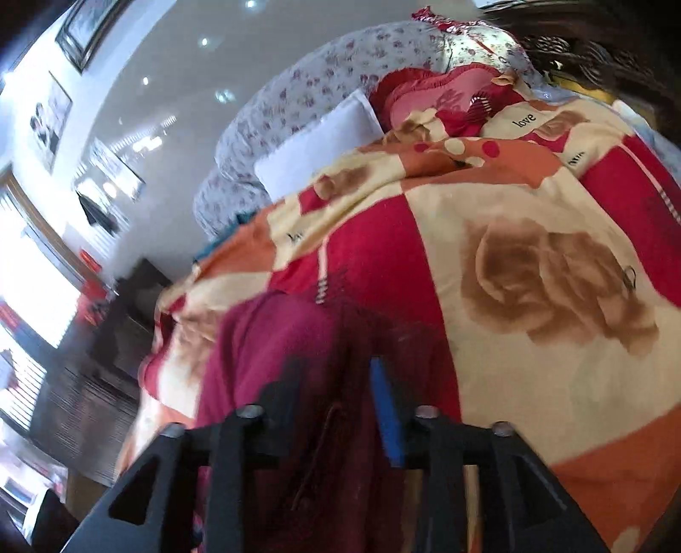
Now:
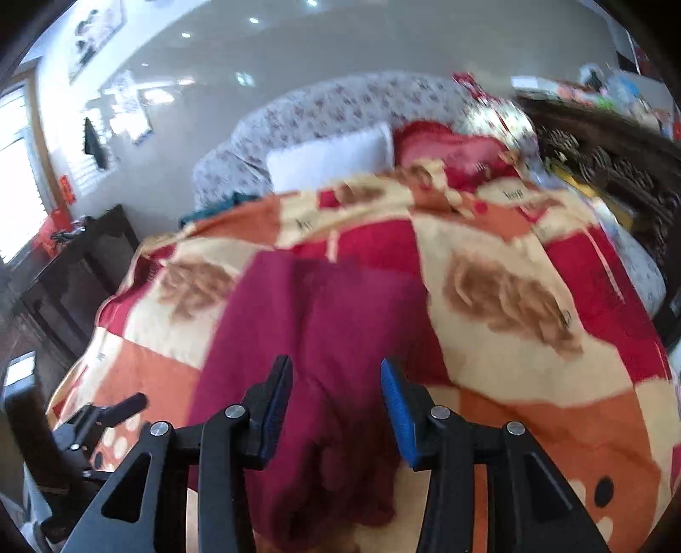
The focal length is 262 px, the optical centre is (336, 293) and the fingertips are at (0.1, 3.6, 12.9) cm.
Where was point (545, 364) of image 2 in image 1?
[612, 379]
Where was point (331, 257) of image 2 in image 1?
[322, 273]
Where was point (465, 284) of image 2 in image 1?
[491, 270]
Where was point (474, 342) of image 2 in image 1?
[514, 370]
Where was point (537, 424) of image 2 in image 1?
[596, 480]
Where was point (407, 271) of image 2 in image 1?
[411, 270]
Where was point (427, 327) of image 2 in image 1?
[446, 356]
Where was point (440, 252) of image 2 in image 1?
[449, 231]
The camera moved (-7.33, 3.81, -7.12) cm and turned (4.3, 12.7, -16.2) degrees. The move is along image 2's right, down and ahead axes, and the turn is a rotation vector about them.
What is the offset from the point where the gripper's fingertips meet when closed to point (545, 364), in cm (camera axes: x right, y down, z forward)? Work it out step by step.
Match in image 1: (612, 379)
Lens distortion: too large to triangulate
Depth: about 18.8 cm
Right of the camera: about 20.5 cm
Down from the camera: about 7.0 cm
From the fingertips = (right, down, depth) - fingertips = (20.5, 7.0, 18.8) - (0.1, 3.6, 12.9) = (20.4, 3.4, 5.9) cm
Is that point where the fingertips would close? no
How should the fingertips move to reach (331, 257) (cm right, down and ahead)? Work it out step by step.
Match in image 1: (322, 273)
Lens distortion: small
Without the rotation = (322, 273) rotated by (-4.3, -12.7, 16.2) degrees = (267, 281)
Parallax in x = 267 - 331 = -64 px
Pixels from centre = 267 - 336 = -69 px
Depth = (focal length * move right - pixels from centre * move ahead) / parallax = (262 * (-7.33) - (-69) * (-7.12)) / (-64) = (-1920.46 - 491.28) / (-64) = -2411.74 / (-64) = 37.7 cm
Right of the camera = (x - centre x) * depth / focal length = (331 - 336) * 37.7 / 262 = -0.7 cm
Down from the camera = (y - centre y) * depth / focal length = (257 - 293) * 37.7 / 262 = -5.2 cm
From the fingertips = (right, down, depth) - fingertips = (-0.7, -5.2, 37.7) - (0.1, 3.6, 12.9) = (-0.8, -8.8, 24.8) cm
Is that point where the fingertips would close? no
